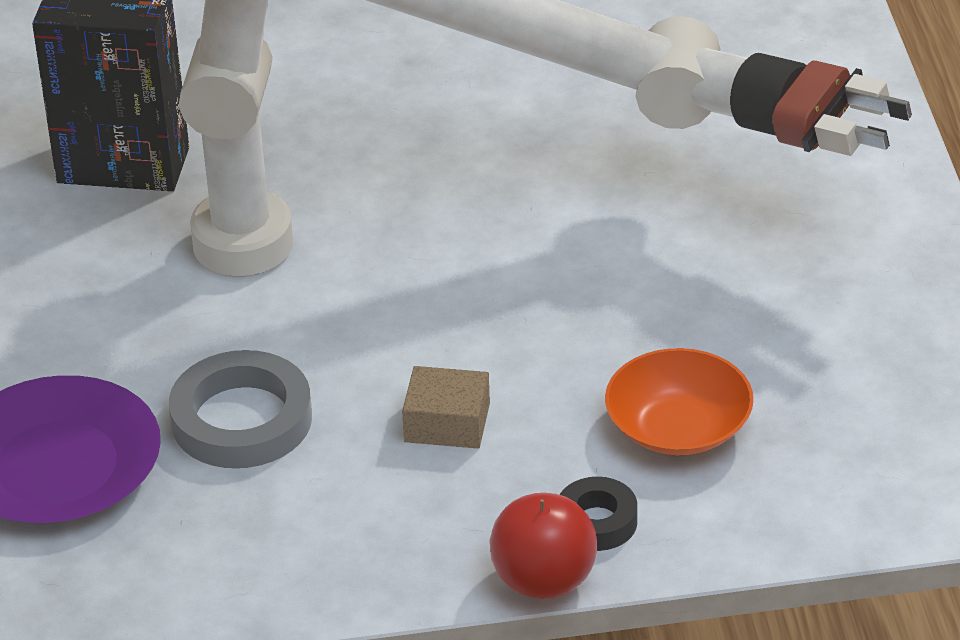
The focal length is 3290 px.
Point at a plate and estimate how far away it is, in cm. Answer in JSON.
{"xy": [71, 447], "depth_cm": 263.6}
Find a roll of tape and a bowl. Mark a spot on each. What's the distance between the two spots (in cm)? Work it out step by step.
Roll of tape: at (244, 441), depth ≈ 260.6 cm
Bowl: at (679, 400), depth ≈ 265.4 cm
Offset in the image plane ≈ 34.9 cm
Depth offset = 265.4 − 260.6 = 4.8 cm
Straight-line distance = √(offset in the image plane² + depth offset²) = √(34.9² + 4.8²) = 35.2 cm
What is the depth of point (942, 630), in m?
3.373
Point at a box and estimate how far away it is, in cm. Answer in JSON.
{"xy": [112, 92], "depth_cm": 281.6}
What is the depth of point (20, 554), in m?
2.554
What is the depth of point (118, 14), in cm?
278.3
